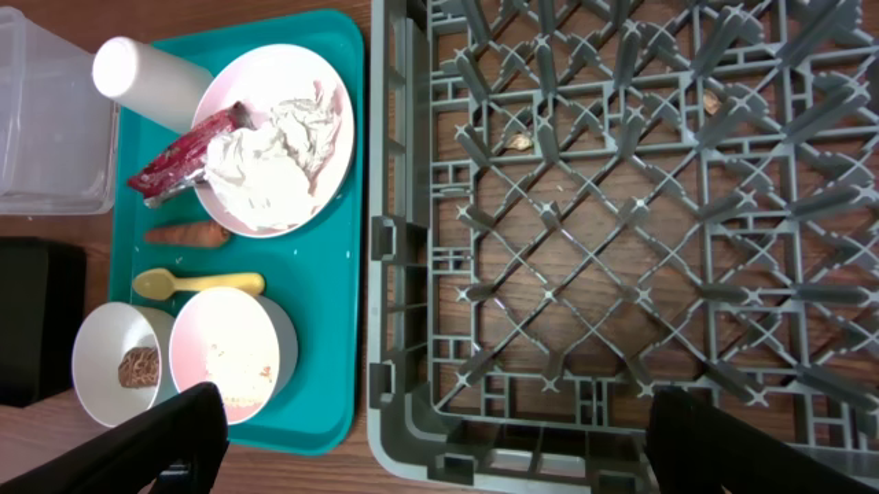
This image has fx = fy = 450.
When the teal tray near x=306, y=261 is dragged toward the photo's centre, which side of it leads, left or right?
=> right
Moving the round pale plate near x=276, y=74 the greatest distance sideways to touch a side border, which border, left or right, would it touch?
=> right
